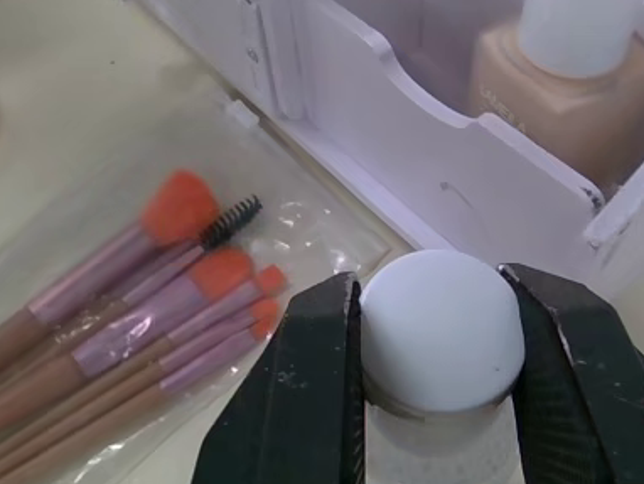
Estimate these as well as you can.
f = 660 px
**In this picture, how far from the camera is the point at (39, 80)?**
0.259 m

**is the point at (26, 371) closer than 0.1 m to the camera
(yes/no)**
No

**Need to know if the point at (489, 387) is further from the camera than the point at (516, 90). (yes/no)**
No

